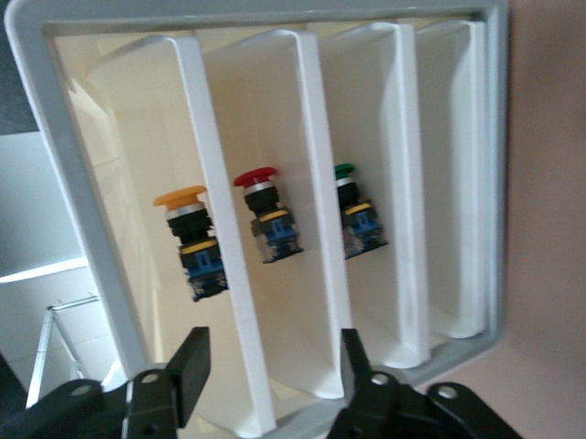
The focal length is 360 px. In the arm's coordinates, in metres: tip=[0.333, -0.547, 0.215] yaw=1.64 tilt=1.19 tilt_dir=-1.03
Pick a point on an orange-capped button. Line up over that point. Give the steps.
Orange-capped button: at (190, 240)
Spot straight below the gripper: (572, 243)
Offset right in the picture ≈ -0.115 m
Offset up in the picture ≈ 0.003 m
Picture right, in the arm's axes = (cos(yaw), sin(yaw)) = (cos(1.64), sin(1.64)) = (-0.069, 0.998)
Picture up, in the arm's axes = (-sin(yaw), cos(yaw)) = (-0.998, -0.069)
Move = offset right × picture right + offset up × picture up = -0.115 × (-0.069, 0.998) + 0.003 × (-0.998, -0.069) = (0.005, -0.115) m
New position = tip + move = (0.333, -0.547) + (0.005, -0.115) = (0.338, -0.662) m
Length of the move = √(0.005² + (-0.115)²) = 0.115 m
Already lined up (within 0.02 m)? 0.115 ≥ 0.02, so no
